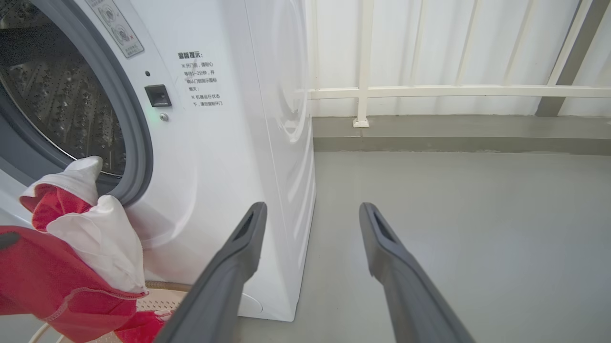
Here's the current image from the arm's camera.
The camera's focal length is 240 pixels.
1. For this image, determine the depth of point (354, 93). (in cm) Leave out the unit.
114.2
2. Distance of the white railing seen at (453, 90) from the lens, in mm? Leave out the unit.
1062
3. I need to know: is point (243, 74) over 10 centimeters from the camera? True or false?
true
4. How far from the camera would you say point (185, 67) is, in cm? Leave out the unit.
21.1
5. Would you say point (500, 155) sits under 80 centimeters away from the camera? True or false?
false
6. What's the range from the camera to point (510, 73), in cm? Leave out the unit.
97.0
